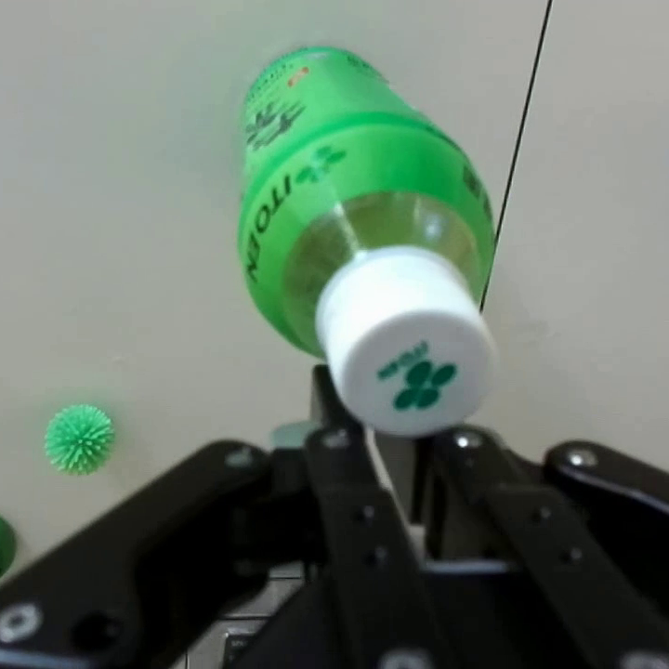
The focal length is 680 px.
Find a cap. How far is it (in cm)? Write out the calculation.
Location: (400, 323)
Edges: (368, 251), (440, 429)
Size in the image = √((440 - 368)² + (429 - 251)²) = 192 px
Actual size ≈ 3.7 cm
Depth = focal length · actual size / size in the image = 680 · 3.7 / 192 = 13.1 cm
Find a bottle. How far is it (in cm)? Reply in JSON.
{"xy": [366, 215], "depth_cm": 14.3}
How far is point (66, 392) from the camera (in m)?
0.383
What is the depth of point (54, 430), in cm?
37.4
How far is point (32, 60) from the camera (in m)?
0.295
